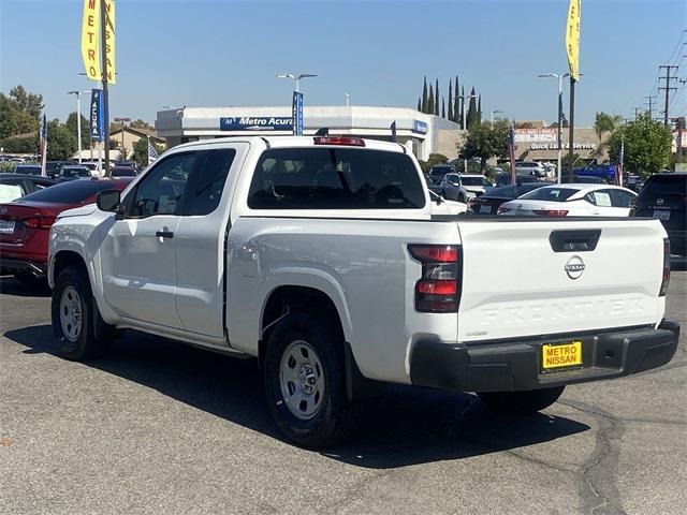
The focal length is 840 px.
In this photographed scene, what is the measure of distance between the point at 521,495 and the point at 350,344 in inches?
50.0

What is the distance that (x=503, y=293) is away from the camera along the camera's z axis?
184 inches

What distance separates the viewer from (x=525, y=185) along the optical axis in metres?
24.6

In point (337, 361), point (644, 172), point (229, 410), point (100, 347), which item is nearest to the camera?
point (337, 361)

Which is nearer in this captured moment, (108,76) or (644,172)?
(108,76)

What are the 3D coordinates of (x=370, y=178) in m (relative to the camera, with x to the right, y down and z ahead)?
(0.22, -0.63, 6.66)

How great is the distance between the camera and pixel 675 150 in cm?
7269

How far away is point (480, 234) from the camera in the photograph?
4.57m

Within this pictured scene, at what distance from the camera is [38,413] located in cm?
600

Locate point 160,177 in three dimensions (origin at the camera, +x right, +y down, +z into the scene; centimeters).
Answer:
(-151, -66, 692)

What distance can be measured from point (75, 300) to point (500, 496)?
468 cm

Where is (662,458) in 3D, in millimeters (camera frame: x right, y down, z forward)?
(2016, 1271, 5277)

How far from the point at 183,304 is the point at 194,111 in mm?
59213

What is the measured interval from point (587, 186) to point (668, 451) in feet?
45.0

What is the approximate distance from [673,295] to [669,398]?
628 centimetres

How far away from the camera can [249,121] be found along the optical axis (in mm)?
62000

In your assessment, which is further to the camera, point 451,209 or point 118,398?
point 451,209

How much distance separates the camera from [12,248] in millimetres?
11094

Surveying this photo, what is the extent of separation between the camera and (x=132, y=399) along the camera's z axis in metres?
6.42

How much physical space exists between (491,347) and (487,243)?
1.90 feet

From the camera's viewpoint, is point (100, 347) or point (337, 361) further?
point (100, 347)

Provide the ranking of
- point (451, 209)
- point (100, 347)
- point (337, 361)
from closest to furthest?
point (337, 361)
point (100, 347)
point (451, 209)

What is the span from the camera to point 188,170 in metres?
6.59
